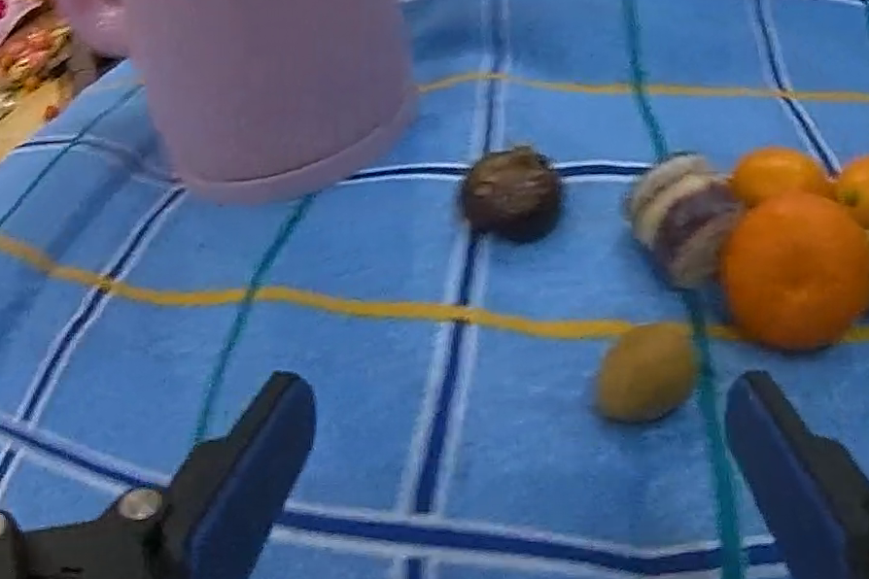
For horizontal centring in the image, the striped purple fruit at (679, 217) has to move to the left.
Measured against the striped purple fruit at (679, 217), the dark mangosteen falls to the left in the image.
